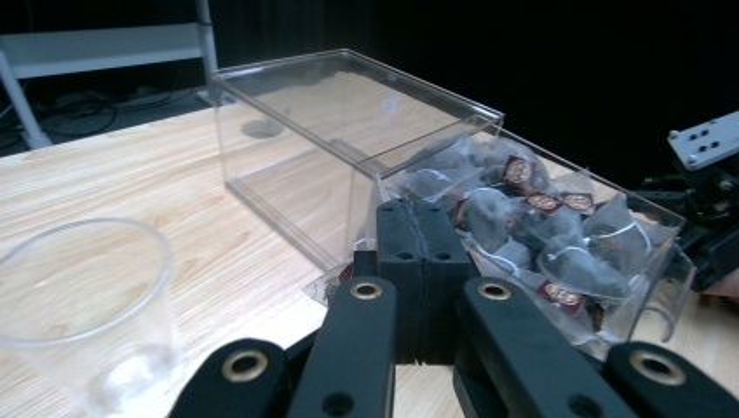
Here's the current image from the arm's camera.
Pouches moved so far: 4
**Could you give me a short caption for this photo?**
Robot gripper reaching toward bagged tea

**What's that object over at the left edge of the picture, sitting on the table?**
It's an empty, see-through cup.

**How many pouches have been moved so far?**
So far, 4 pouches have been moved.

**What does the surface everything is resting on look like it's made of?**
Light-colored wood

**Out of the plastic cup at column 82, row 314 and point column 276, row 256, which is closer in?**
The plastic cup at column 82, row 314 is closest.

